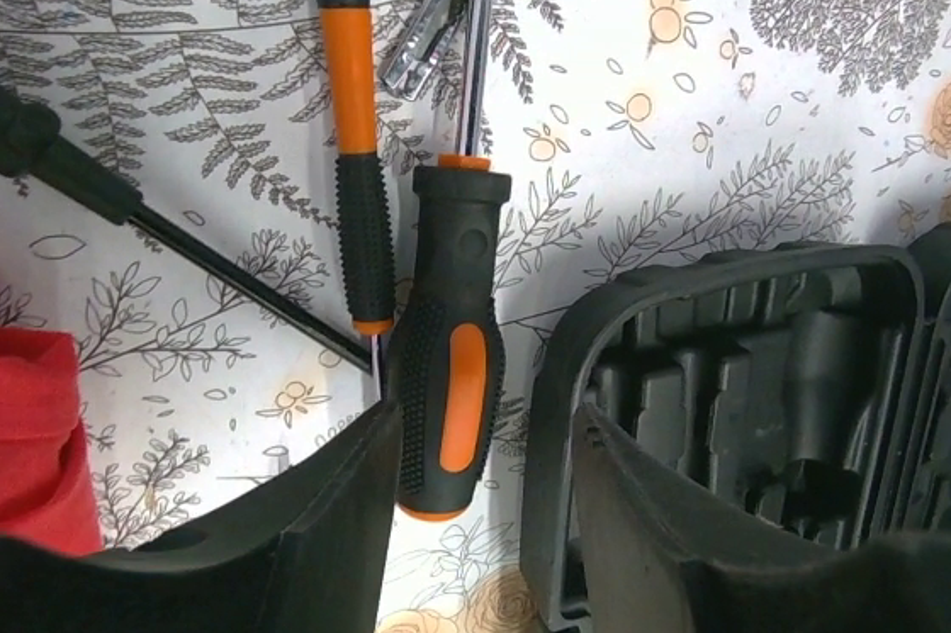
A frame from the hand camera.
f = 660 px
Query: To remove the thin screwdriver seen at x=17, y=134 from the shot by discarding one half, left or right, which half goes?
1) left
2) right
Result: 1
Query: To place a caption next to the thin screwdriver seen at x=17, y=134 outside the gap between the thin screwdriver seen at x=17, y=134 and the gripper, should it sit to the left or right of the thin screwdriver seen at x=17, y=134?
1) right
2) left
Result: 2
